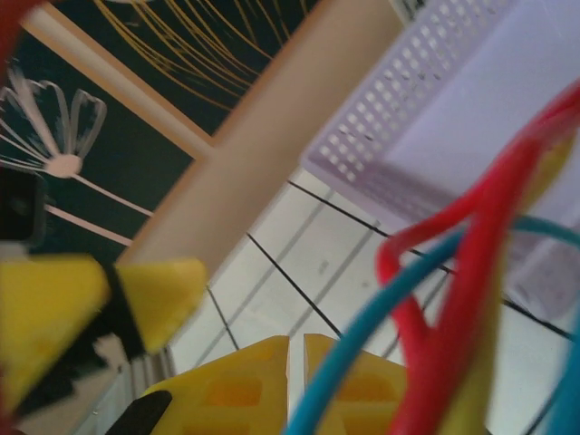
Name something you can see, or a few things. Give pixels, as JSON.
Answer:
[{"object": "cables", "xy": [494, 227]}]

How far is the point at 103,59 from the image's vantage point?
0.462 m

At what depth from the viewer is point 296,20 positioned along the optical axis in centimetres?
55.3

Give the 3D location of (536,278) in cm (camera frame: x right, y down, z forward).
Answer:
(12.5, 2.9, 18.0)

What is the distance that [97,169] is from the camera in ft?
1.635

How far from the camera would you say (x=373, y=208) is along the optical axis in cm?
26.5

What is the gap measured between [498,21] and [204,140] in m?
0.408

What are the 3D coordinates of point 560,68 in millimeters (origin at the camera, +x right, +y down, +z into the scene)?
(237, -134, 310)

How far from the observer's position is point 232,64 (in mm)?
533

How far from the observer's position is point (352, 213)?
15.79 inches

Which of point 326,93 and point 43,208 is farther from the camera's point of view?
point 326,93

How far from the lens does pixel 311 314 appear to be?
36.3 centimetres

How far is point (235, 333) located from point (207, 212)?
22.4 centimetres

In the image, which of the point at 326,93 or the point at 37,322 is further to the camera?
the point at 326,93

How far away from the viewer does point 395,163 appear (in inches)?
15.45

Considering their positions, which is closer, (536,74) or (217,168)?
(536,74)

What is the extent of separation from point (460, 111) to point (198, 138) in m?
0.363

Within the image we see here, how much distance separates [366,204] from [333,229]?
0.137 meters
